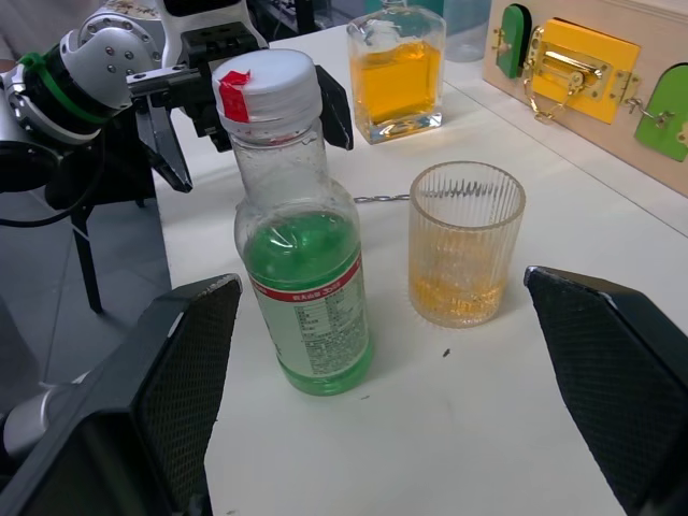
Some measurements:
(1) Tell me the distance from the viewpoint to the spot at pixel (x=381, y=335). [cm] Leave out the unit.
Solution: 29.5
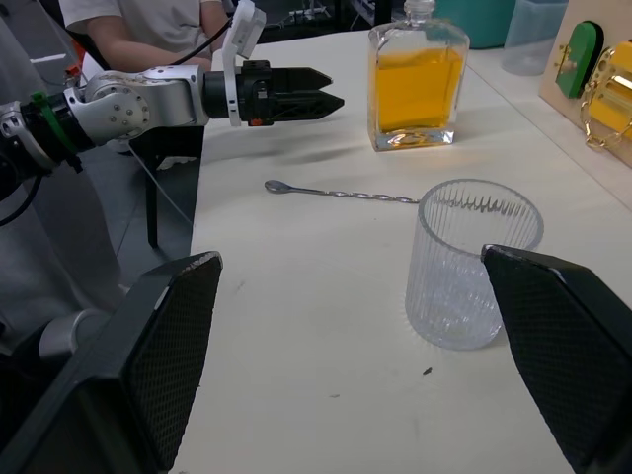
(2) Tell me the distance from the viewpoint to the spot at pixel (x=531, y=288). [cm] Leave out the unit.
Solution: 8.2
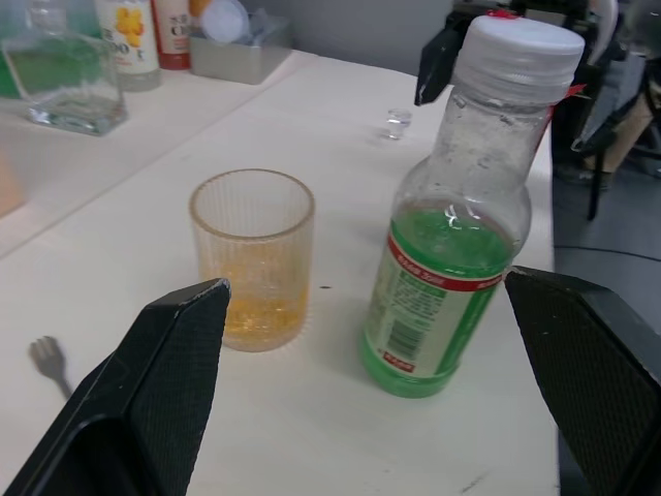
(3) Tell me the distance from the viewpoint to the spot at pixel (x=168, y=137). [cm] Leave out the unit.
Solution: 45.4
